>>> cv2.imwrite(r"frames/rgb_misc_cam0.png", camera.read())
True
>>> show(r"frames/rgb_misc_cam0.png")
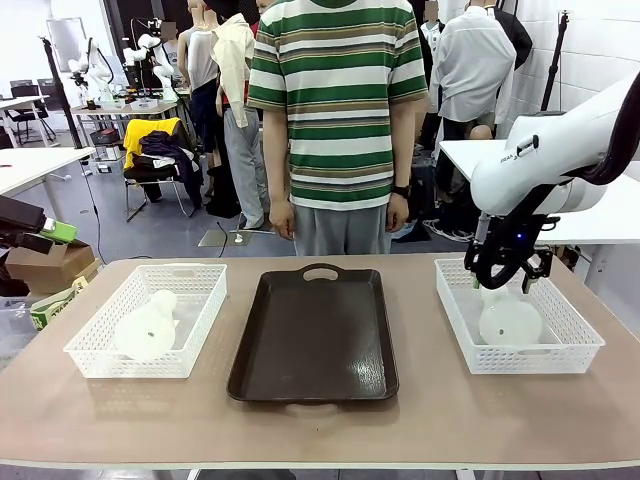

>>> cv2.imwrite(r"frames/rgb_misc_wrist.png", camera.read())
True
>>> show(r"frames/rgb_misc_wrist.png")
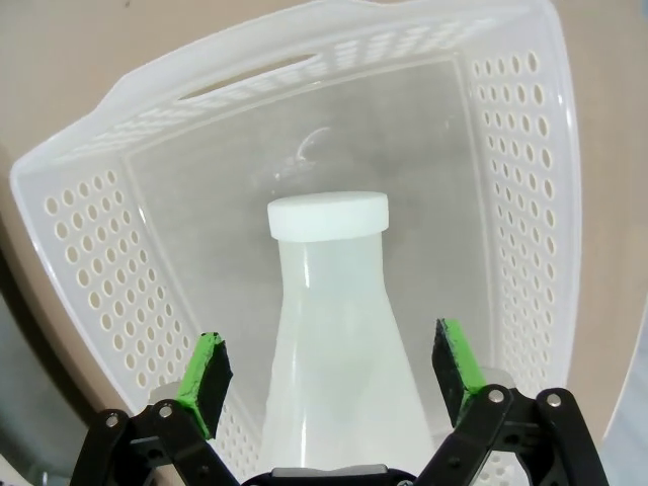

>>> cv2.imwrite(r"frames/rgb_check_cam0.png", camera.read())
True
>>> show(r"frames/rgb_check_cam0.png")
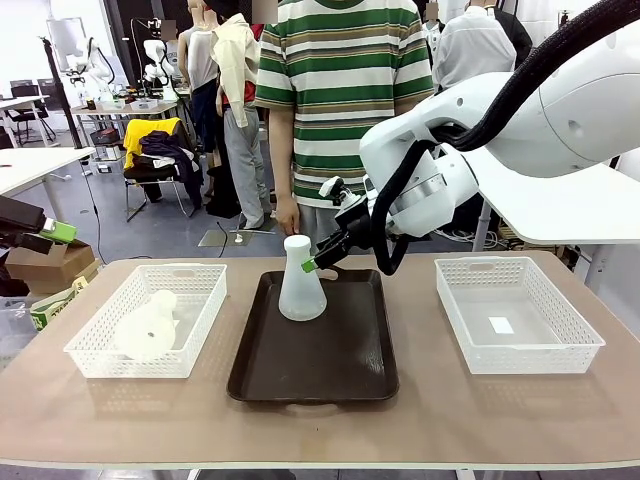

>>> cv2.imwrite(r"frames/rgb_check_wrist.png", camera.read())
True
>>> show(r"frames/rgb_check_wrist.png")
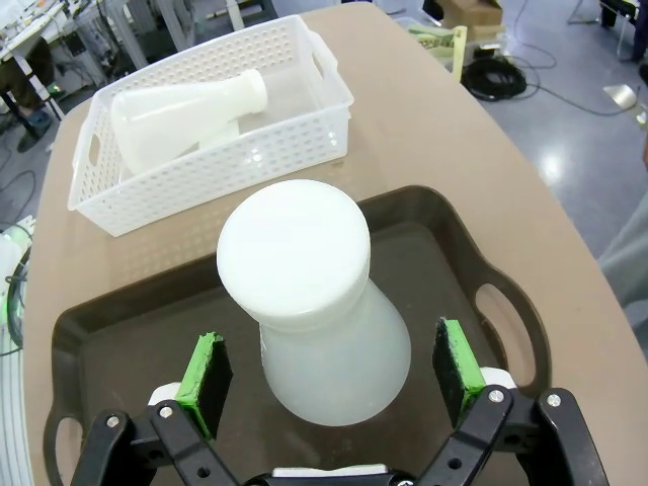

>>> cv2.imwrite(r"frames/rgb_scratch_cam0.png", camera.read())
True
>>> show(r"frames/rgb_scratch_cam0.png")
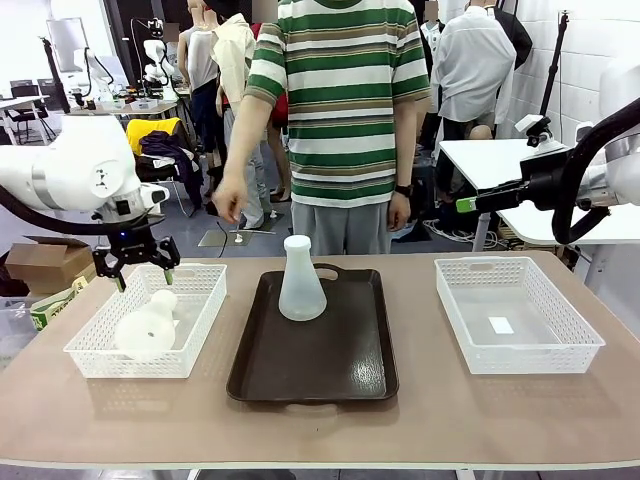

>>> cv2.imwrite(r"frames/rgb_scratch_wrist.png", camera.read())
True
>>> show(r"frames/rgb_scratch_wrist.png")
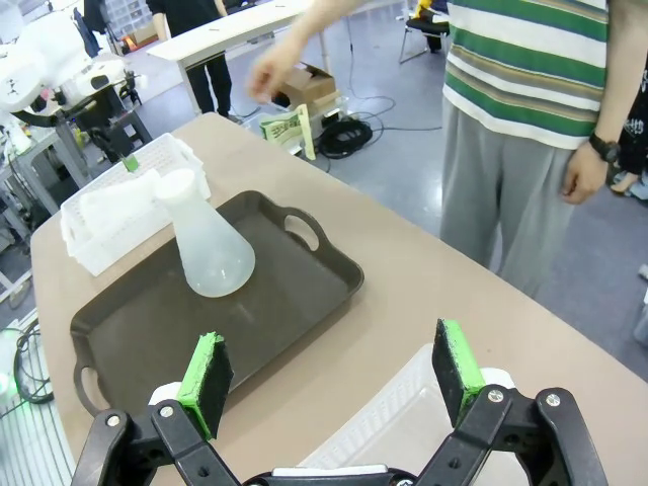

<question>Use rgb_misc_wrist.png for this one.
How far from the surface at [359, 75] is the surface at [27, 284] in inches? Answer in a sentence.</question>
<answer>Going straight from the surface at [27, 284] to the surface at [359, 75] covers 10.8in.</answer>
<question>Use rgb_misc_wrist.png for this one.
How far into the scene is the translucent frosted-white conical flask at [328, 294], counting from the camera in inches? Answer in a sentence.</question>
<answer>The camera sees the translucent frosted-white conical flask at [328, 294] at a depth of 5.9in.</answer>
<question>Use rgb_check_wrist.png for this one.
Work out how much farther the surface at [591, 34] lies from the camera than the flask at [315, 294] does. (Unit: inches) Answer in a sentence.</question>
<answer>Seen from the camera, the surface at [591, 34] lies further off than the flask at [315, 294] by about 69.9in.</answer>
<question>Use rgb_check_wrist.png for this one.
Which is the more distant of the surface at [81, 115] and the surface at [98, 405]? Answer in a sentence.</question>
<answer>Comparing how far the surface at [81, 115] and the surface at [98, 405] are from the camera, the farther is the surface at [81, 115].</answer>
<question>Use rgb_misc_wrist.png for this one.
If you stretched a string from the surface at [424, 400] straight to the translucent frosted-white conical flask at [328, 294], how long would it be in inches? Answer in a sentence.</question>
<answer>The surface at [424, 400] and the translucent frosted-white conical flask at [328, 294] are 6.0in apart.</answer>
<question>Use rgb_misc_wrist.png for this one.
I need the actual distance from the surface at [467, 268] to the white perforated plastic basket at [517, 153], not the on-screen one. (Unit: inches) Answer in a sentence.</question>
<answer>The real-world distance between the surface at [467, 268] and the white perforated plastic basket at [517, 153] is approximately 3.3in.</answer>
